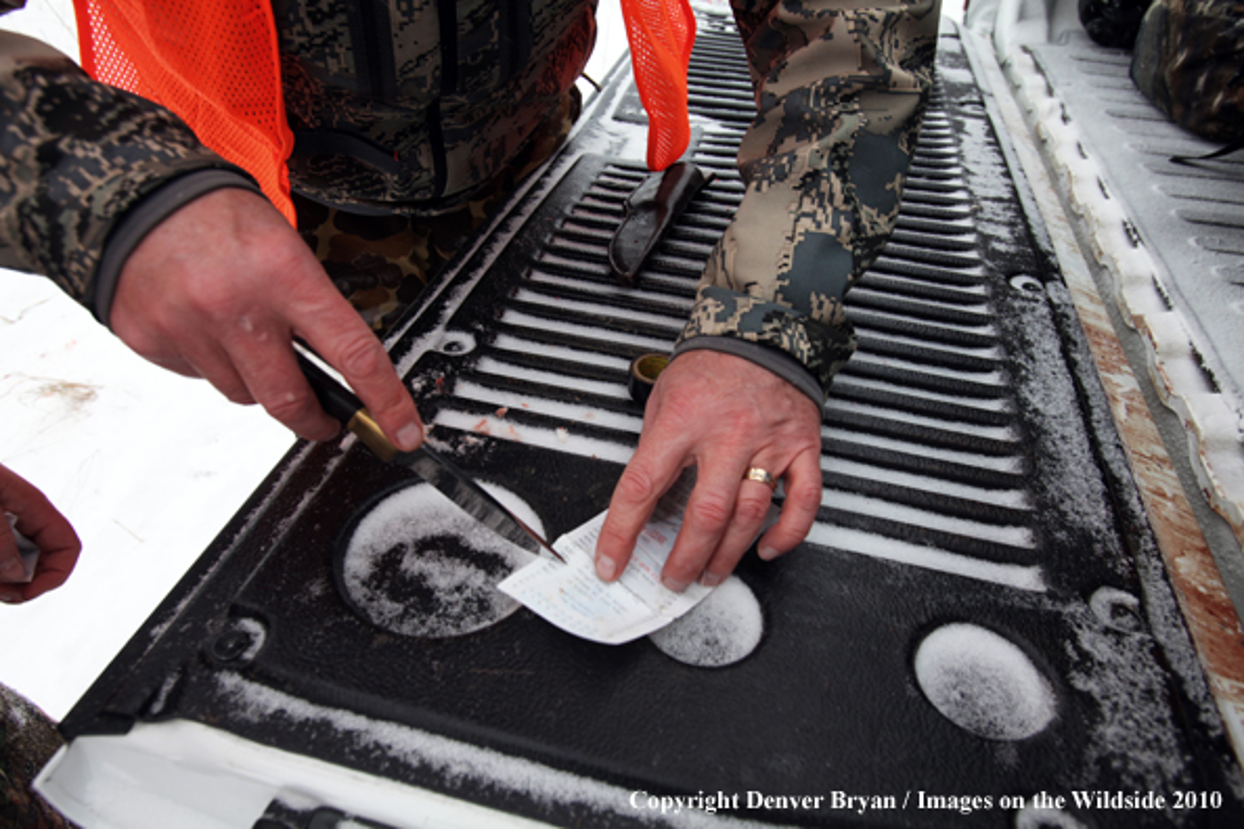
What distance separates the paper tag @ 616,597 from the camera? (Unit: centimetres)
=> 40.4 centimeters
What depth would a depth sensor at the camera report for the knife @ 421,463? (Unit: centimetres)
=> 39.3 centimeters
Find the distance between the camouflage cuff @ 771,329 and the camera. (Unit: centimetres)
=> 44.4 centimeters
